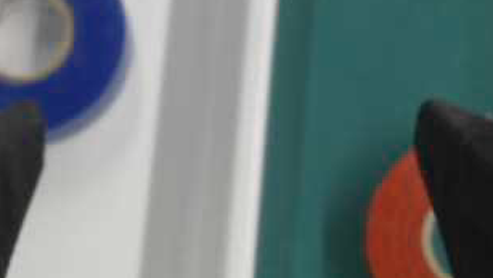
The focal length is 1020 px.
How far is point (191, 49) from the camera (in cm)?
38.2
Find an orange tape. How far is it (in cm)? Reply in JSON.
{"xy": [408, 277], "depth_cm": 34.1}
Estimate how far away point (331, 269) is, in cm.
36.0
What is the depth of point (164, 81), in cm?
37.9
